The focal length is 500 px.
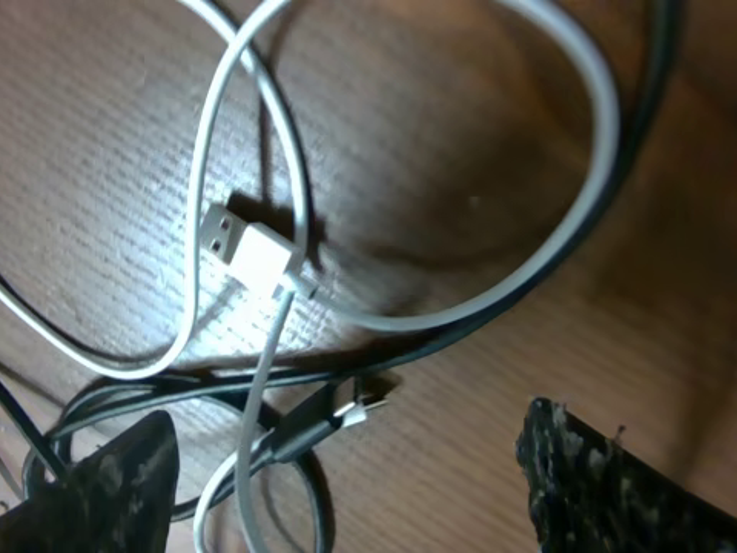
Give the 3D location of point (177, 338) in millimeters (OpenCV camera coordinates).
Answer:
(-57, 18, 144)

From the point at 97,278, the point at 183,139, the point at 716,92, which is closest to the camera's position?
the point at 716,92

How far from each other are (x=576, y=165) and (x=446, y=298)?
0.042 metres

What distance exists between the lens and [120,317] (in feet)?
0.486

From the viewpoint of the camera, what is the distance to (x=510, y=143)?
11.0cm

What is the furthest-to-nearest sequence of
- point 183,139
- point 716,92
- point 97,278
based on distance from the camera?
point 97,278, point 183,139, point 716,92

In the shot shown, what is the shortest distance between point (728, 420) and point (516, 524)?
0.063m

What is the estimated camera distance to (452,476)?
14.7cm

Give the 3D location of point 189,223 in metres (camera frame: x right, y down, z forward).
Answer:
(-0.047, -0.014, 0.128)

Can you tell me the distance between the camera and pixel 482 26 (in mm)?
103

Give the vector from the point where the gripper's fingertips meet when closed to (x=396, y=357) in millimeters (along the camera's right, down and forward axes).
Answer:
(14, -13, 39)

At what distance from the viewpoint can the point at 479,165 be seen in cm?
11.3

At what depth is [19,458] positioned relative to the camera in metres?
0.183

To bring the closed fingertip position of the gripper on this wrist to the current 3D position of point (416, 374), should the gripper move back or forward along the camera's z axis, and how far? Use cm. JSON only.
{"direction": "forward", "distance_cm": 4.2}

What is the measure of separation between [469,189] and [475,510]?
97mm

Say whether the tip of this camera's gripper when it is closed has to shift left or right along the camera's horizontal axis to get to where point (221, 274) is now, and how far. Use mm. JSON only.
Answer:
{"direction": "left", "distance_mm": 34}

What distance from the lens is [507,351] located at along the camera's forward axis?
12.9cm

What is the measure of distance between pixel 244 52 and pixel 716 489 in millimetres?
160

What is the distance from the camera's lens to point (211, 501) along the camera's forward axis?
167 millimetres

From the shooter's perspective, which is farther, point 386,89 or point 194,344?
point 194,344

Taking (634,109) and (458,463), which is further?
(458,463)

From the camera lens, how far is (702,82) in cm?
10.0

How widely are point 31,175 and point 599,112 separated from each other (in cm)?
14.7

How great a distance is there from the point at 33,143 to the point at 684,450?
190mm

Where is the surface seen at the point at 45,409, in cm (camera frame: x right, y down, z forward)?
(-11.6, 4.8, 17.0)

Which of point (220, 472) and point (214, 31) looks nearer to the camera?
point (214, 31)

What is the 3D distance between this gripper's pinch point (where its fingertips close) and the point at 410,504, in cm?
7.2
